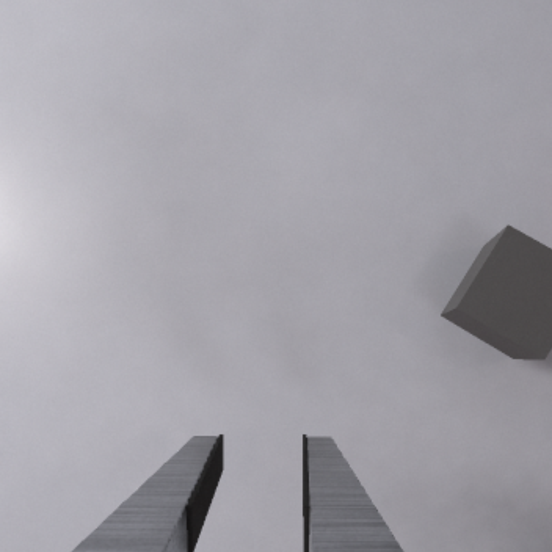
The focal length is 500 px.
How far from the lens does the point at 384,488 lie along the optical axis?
6.59 inches

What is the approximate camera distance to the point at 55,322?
19.7cm

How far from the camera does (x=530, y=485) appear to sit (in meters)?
0.16

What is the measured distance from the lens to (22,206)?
0.21 metres

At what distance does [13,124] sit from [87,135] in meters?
0.03

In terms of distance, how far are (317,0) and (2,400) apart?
195 millimetres

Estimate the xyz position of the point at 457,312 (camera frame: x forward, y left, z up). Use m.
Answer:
(0.152, -0.056, -0.012)

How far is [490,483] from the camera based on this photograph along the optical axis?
16.2cm

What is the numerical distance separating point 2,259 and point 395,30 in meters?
0.17

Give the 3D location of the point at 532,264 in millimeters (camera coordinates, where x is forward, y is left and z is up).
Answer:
(144, -76, 3)

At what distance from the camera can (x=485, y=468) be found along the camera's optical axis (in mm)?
163

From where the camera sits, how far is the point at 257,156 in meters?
0.19

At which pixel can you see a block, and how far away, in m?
(518, 295), 0.143 m

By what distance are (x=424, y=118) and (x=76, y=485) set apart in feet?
0.62

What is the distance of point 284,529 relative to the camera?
0.17 meters

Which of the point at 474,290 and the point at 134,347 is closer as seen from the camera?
the point at 474,290
